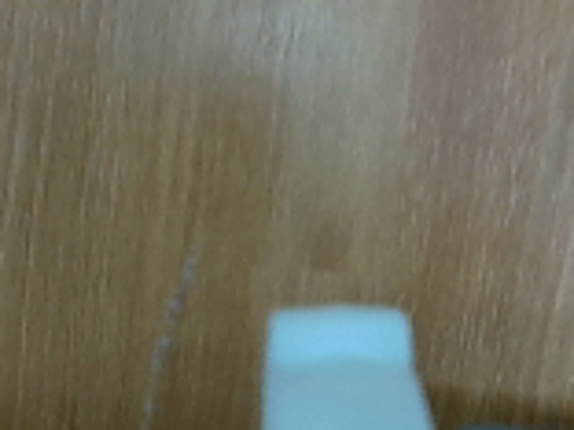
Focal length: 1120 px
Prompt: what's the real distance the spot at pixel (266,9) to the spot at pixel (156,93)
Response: About 0.027 m, straight-line.

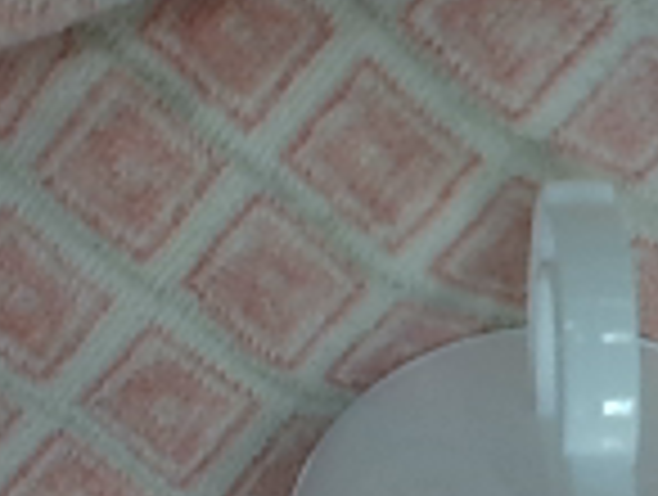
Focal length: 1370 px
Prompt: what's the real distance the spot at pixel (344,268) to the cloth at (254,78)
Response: About 0.025 m, straight-line.

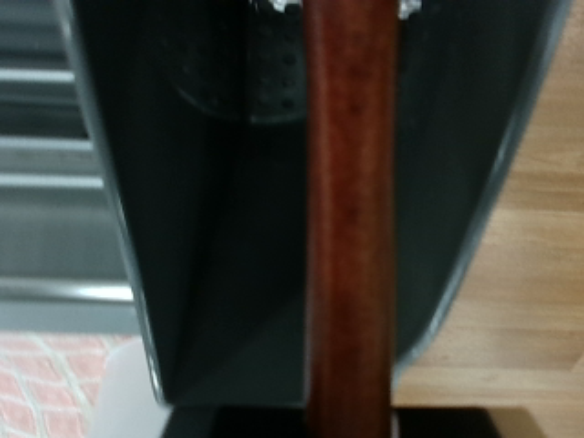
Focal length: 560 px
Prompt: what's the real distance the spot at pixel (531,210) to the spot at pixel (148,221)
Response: About 0.251 m, straight-line.

